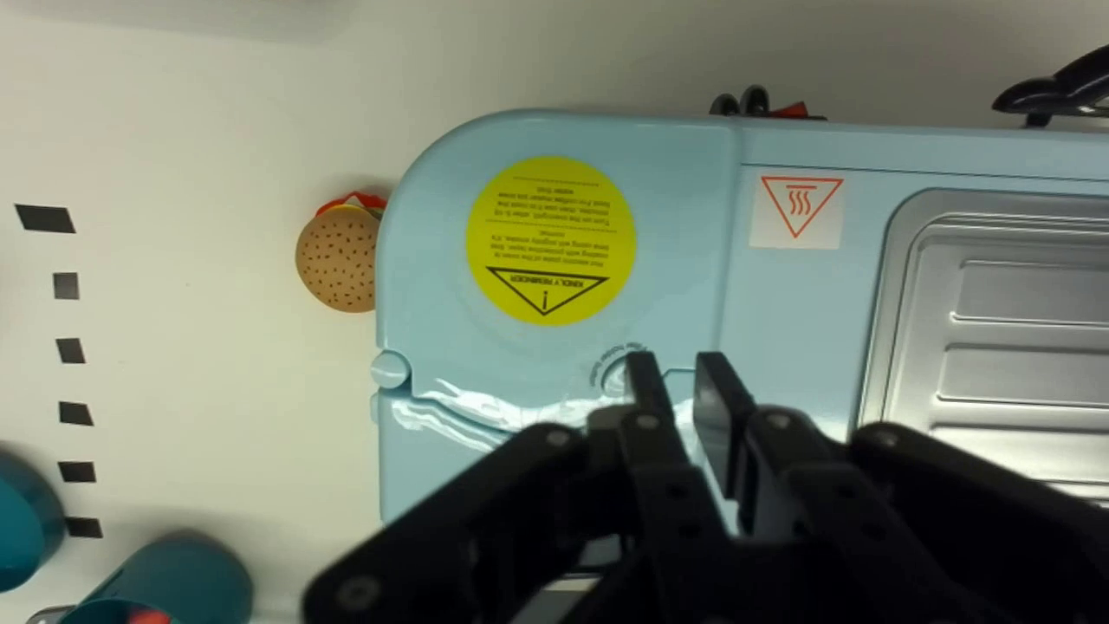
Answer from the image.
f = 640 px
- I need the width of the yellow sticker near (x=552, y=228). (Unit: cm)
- About 6.4cm.
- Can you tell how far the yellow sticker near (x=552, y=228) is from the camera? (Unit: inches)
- About 9.4in.
